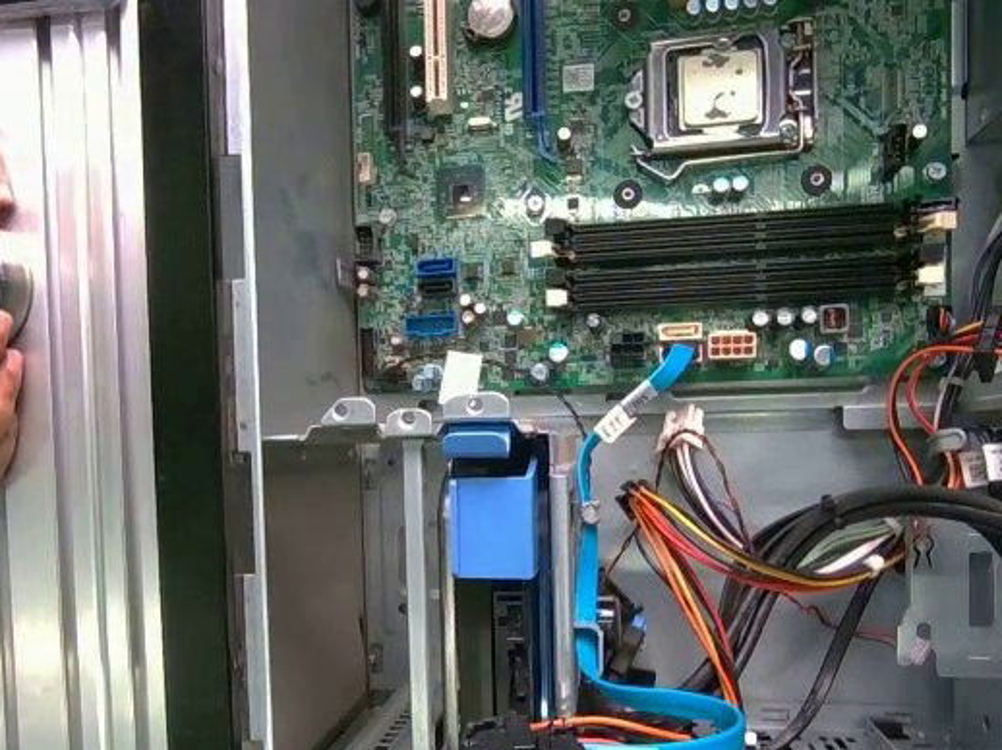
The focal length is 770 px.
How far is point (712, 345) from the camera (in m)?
0.32
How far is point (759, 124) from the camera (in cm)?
31.4
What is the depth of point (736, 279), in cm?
31.7
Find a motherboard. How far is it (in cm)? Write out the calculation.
Position in the image: (604, 182)
Edges: (356, 196), (950, 196)
Span in pixels = 950 - 356 = 594 px
Physical span: about 25.0 cm
Depth = focal length * physical span / span in pixels = 770 * 25.0 / 594 = 32.4 cm
